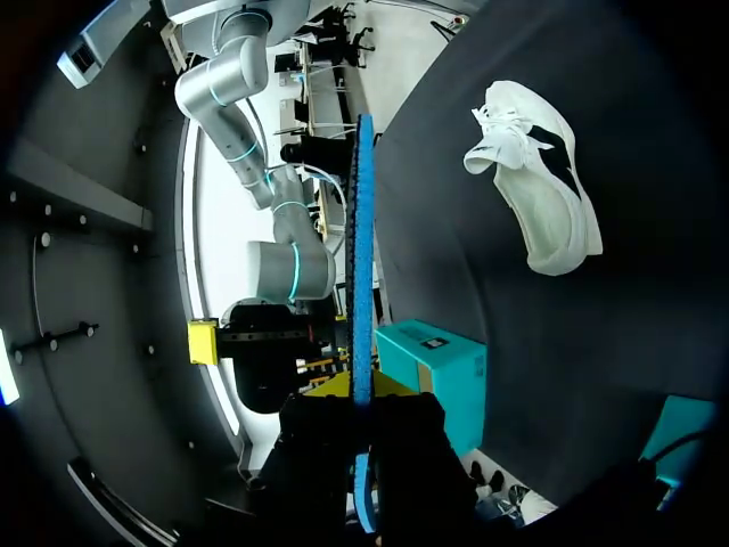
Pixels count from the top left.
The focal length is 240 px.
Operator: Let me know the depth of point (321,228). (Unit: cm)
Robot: 270.7 cm.
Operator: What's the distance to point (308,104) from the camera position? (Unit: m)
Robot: 2.557 m.
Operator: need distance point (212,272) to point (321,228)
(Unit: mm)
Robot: 1651 mm.
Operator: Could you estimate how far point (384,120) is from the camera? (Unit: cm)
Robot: 223.0 cm.
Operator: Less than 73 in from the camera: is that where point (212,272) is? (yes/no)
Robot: No.
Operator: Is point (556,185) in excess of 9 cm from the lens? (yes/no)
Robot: Yes.
